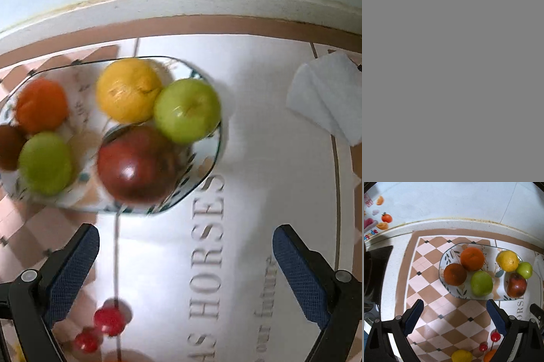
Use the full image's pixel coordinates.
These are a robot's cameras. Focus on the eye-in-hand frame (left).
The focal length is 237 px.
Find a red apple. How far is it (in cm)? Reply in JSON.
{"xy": [139, 164], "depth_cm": 16.0}
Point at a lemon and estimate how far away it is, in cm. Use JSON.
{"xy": [128, 90], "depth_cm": 18.2}
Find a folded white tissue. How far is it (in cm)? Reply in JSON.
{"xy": [332, 102], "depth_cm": 21.7}
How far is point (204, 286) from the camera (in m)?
0.20
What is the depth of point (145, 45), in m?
0.27
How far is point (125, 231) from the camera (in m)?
0.22
